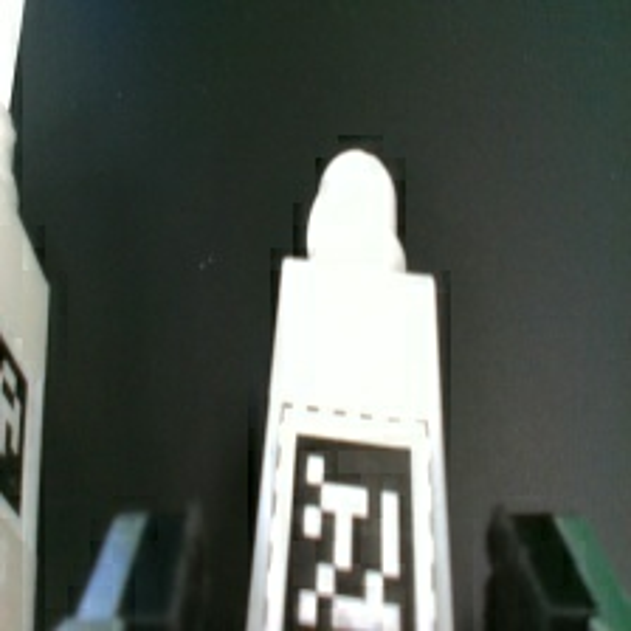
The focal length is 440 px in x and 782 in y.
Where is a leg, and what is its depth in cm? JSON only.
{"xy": [353, 367], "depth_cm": 8.1}
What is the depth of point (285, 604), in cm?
6.6
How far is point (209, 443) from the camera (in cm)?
10.8
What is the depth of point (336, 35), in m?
0.167
